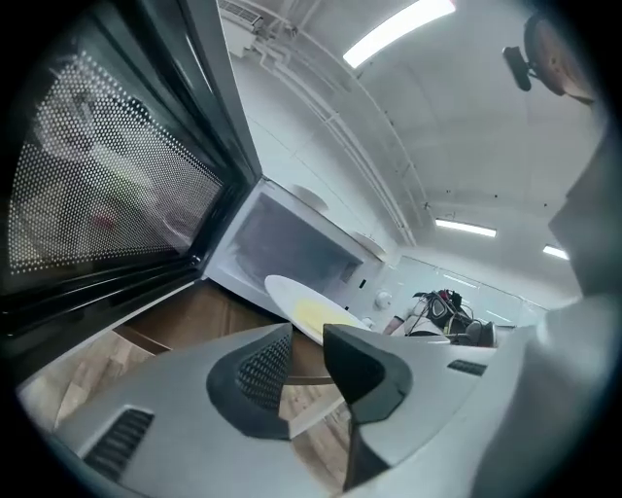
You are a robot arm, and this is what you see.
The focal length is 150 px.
Does the point at x=257, y=209 sit beyond the 20 centimetres mark from the camera?
=> Yes.
Does the point at x=446, y=225 sit beyond the 500 centimetres mark from the camera?
=> No.
Does the point at x=403, y=166 sit beyond the 120 centimetres mark from the camera?
=> Yes.
Does the point at x=193, y=187 sit beyond the 9 centimetres mark from the camera?
=> Yes.
Does the point at x=343, y=302 sit beyond the 10 centimetres mark from the camera?
=> Yes.
